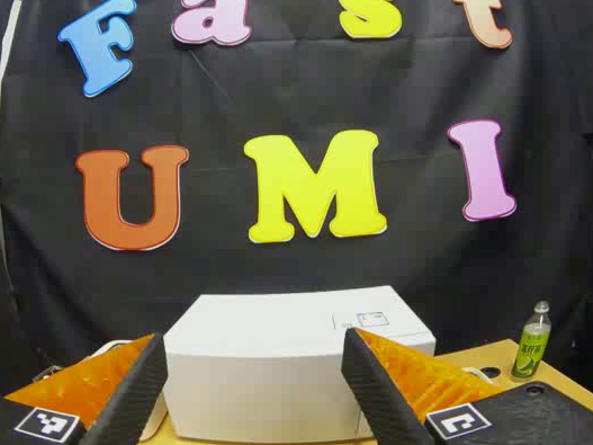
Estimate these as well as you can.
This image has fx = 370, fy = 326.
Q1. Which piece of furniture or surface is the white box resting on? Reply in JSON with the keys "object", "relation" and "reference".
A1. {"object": "white box", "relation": "on", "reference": "table"}

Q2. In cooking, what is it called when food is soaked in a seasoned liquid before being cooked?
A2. Marinating

Q3. How far is the spot at (61,399) from where the picture was taken?
A3. about 83 mm

Q4. Give me the range from the camera to the spot at (9,202).
A4. about 743 mm

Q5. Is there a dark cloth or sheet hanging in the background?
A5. Yes, a black sheet hangs in the background.

Q6. Please report the distance between the lens and the spot at (11,175).
A6. about 740 mm

Q7. Which is farther out, the spot located at (280,380) or the green drink bottle located at (532,341)?
A7. the green drink bottle

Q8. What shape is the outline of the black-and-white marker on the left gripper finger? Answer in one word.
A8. Square

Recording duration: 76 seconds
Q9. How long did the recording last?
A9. 76 seconds

